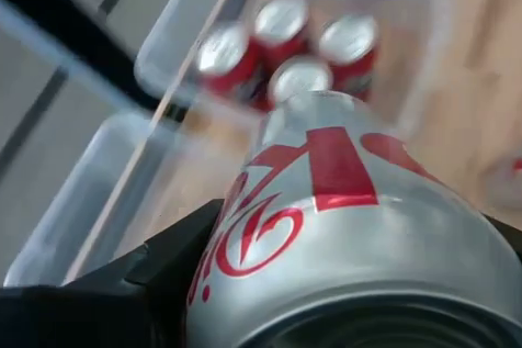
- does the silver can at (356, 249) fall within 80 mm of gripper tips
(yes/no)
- yes
